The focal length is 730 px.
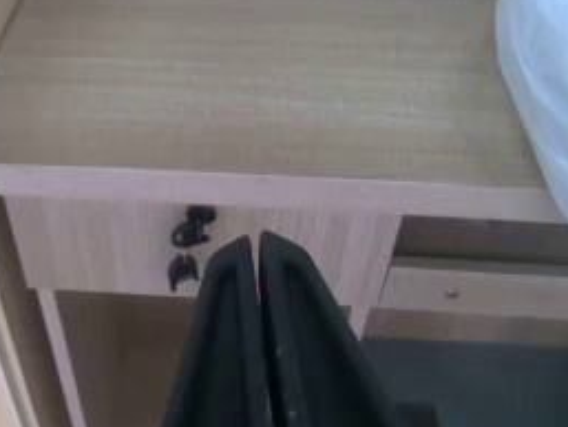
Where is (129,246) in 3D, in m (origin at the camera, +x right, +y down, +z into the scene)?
(-0.116, 0.027, 0.547)

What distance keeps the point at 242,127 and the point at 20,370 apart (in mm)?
319

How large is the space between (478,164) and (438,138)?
3.5cm

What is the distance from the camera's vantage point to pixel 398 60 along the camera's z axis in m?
0.610

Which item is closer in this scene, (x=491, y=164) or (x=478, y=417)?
(x=491, y=164)

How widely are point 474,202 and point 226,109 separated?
0.183m

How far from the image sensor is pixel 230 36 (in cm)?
61.2

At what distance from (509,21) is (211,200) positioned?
225 mm

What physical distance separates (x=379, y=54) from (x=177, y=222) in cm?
21.4

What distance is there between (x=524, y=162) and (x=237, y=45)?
0.767ft

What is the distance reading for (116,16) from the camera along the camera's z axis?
61.8 cm

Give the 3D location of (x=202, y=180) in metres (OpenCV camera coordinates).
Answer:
(-0.055, -0.020, 0.497)

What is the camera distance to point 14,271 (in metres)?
0.598

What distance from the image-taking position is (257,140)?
0.524 m

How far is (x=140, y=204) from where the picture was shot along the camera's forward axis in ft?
1.706

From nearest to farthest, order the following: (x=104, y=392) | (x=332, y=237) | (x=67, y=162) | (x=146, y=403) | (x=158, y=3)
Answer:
(x=67, y=162) < (x=332, y=237) < (x=158, y=3) < (x=104, y=392) < (x=146, y=403)

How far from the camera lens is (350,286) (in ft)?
1.922

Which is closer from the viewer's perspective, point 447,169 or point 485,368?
point 447,169

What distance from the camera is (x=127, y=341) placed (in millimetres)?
979

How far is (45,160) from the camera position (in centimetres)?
48.6

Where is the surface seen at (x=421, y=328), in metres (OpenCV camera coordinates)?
(0.224, 0.195, 1.239)

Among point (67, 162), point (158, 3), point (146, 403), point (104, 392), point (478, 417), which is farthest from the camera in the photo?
point (478, 417)
